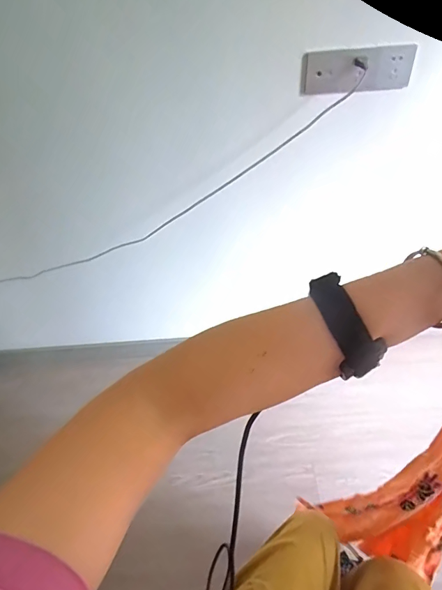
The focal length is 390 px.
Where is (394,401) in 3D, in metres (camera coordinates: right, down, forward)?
(0.560, 0.342, 1.257)

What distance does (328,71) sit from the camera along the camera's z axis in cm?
91.7

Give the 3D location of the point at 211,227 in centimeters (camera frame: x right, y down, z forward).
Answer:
(-2.6, -19.1, 110.0)

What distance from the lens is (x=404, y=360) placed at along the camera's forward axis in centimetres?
127.4

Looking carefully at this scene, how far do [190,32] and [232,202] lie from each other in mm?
391

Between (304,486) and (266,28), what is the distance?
1.22 metres

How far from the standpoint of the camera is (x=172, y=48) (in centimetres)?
79.2

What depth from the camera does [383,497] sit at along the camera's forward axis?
59.3 centimetres

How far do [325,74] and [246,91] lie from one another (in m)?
0.19

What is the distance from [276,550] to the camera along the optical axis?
0.60m

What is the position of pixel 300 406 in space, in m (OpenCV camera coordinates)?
(0.266, 0.376, 1.313)

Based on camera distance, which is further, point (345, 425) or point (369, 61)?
point (345, 425)

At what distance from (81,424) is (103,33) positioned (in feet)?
2.21

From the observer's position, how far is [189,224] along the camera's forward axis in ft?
3.54

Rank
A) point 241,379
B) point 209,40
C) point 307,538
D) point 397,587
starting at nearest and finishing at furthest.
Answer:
1. point 241,379
2. point 397,587
3. point 307,538
4. point 209,40

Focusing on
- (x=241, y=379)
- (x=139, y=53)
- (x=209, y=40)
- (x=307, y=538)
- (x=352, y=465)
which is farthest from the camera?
(x=352, y=465)

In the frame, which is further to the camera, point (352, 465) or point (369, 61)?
point (352, 465)

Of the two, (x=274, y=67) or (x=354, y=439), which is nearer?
(x=274, y=67)

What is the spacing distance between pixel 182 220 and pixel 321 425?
789 mm

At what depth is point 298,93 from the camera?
97.9 cm

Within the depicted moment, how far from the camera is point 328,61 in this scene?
90.0 cm

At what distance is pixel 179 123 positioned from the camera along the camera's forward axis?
95.3 cm

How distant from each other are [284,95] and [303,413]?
957 millimetres
